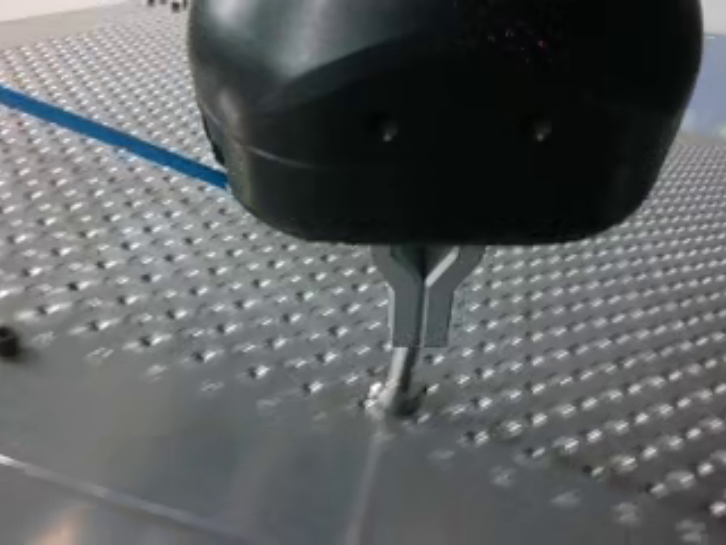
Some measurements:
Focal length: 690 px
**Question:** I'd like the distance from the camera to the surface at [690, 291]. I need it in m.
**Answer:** approximately 0.379 metres

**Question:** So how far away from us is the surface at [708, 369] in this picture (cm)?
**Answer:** approximately 30.8 centimetres

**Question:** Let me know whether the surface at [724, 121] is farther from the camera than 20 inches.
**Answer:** yes

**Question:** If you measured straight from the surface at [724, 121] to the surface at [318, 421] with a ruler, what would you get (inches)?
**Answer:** approximately 34.2 inches

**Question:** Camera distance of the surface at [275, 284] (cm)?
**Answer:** approximately 29.9 centimetres

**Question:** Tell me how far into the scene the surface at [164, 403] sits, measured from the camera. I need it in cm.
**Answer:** approximately 21.9 centimetres

